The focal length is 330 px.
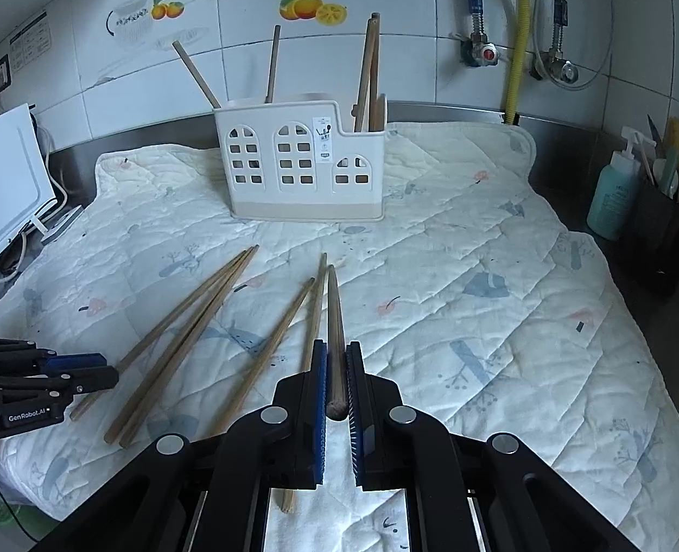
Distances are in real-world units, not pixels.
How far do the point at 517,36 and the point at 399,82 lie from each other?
20.7 centimetres

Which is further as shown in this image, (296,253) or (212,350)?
(296,253)

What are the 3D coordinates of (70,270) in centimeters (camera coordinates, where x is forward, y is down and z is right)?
(33.0, -0.4, -34.8)

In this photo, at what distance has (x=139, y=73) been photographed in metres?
0.428

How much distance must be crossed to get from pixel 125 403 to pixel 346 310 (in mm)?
192

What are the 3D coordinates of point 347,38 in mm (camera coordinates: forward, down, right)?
(399, -346, 13)

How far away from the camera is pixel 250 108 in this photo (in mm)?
313

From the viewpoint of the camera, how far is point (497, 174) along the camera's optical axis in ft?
1.542

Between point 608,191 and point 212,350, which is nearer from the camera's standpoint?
point 212,350

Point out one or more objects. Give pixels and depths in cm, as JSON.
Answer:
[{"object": "teal soap bottle", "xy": [613, 191], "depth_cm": 32.5}, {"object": "quilt", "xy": [496, 332], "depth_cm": 24.1}, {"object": "white utensil holder", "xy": [303, 164], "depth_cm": 34.9}]

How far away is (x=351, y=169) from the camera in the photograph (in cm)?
35.0

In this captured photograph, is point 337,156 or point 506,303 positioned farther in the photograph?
point 337,156

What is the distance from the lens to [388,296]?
0.929 ft

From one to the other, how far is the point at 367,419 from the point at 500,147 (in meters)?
0.498

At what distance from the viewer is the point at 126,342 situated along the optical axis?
245 millimetres

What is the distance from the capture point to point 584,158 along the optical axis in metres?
0.436

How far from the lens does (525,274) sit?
0.960ft

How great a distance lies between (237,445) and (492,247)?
1.098 ft
